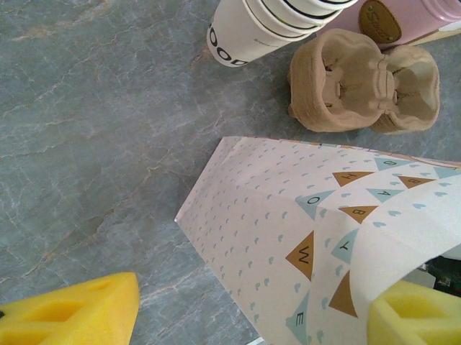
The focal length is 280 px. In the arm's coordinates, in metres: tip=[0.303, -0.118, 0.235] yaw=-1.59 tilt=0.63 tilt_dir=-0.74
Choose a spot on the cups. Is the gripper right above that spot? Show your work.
Cups: pixel (266, 25)
Where the gripper would land: (139, 209)
Error right in the image ~ 0.085 m
Error up in the image ~ 0.155 m
Image right, in the arm's axes = (cos(yaw), sin(yaw)) = (cos(-1.59), sin(-1.59)) = (-0.019, -1.000)
Image up, in the arm's axes = (-sin(yaw), cos(yaw)) = (1.000, -0.019)
Move = error right * image right + error up * image up = 0.085 * (-0.019, -1.000) + 0.155 * (1.000, -0.019) = (0.153, -0.088) m
Target = tip + move = (0.303, -0.118) + (0.153, -0.088) = (0.456, -0.206) m
Length of the move = sqrt(0.153**2 + (-0.088)**2) = 0.177 m
Lined up (within 0.02 m)? 0.177 >= 0.02, so no
